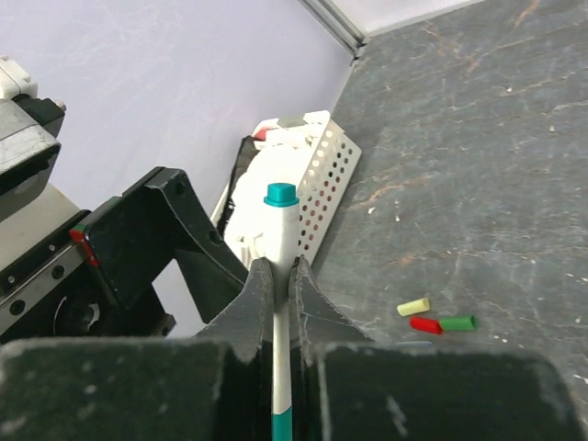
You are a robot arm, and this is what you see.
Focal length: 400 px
The estimated depth of the surface at column 528, row 241 from the camera is 13.9 inches.
Of the surface at column 356, row 30 and the pen at column 282, row 225, the camera is closer to the pen at column 282, row 225.
Of the surface at column 197, row 162 and the surface at column 549, row 37, the more distant from the viewpoint is the surface at column 197, row 162.
As the crow flies, the surface at column 450, row 313 to the pen at column 282, row 225 is 11.9 inches.
The z-distance from the camera to the surface at column 299, row 32 is 28.2 inches.
